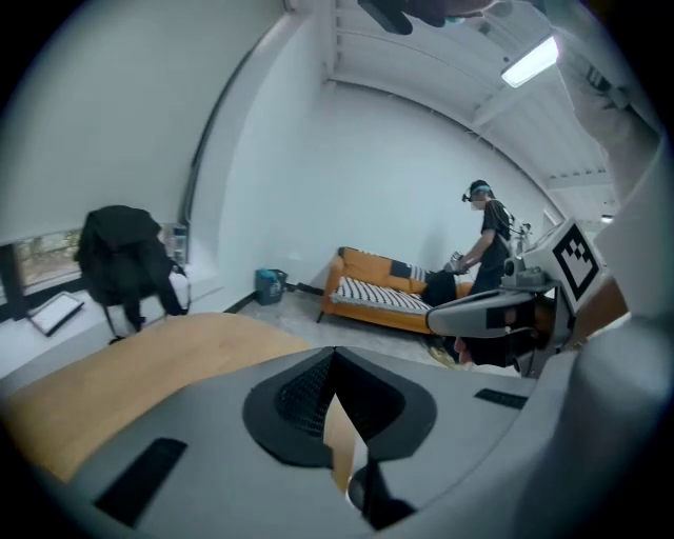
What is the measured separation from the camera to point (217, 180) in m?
0.665

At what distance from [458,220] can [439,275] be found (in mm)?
982

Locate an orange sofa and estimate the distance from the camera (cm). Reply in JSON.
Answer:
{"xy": [384, 283], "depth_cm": 150.3}

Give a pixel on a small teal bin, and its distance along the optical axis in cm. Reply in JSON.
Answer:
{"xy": [271, 285], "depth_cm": 130.8}

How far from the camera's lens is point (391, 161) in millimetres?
1519

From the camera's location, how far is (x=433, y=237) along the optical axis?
169.2 centimetres

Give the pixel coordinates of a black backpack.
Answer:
[124,264]

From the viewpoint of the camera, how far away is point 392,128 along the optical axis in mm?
1417

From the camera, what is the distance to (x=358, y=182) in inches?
62.52

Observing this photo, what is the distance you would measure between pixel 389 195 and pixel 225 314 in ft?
5.946

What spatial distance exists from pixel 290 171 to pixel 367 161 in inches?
33.26

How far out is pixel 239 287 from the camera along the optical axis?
1.091m

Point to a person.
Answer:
(490, 241)

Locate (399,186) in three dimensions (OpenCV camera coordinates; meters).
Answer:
(0.756, -0.951, 1.584)

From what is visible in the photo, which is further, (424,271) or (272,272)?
(424,271)

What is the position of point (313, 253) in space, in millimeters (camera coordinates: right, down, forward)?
(-217, -203, 1775)

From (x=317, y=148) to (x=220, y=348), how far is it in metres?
1.957

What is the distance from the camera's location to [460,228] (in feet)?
5.417

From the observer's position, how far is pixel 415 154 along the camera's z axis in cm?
148.2

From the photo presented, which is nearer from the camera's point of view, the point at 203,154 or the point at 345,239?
the point at 203,154

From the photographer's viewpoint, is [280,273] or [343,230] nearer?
[280,273]
